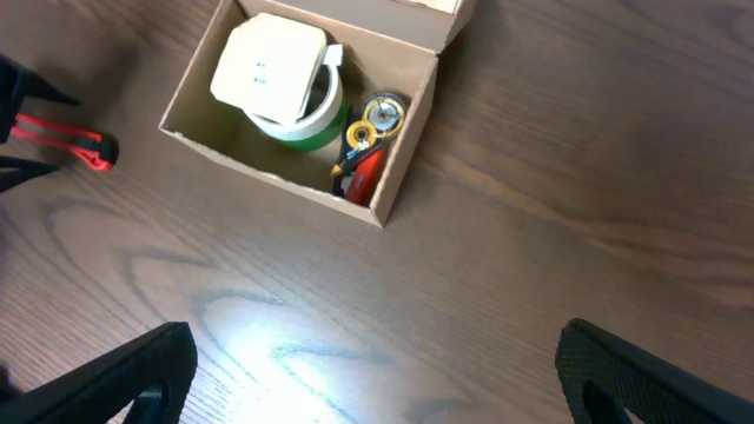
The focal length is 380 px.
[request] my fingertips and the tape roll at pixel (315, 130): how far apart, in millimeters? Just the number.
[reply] 270
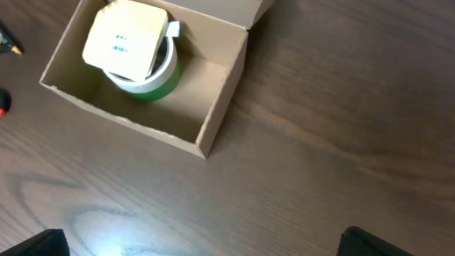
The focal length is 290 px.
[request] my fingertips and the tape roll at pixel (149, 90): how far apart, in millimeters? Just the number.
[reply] 272
